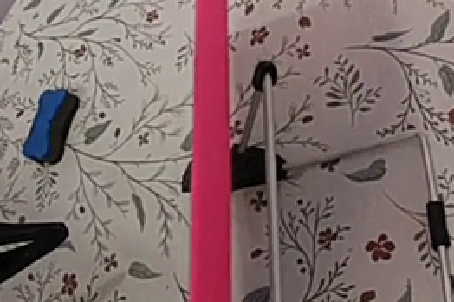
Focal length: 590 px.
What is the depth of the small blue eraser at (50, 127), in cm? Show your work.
Real size ~ 7.1 cm
Edges: (39, 162), (63, 89)
Size in the image = sqrt((63 - 39)**2 + (162 - 89)**2) = 77 px
Depth = focal length * real size / size in the image = 590 * 7.1 / 77 = 54.4 cm
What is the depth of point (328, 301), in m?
0.341
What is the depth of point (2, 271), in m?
0.386
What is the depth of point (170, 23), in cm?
51.5
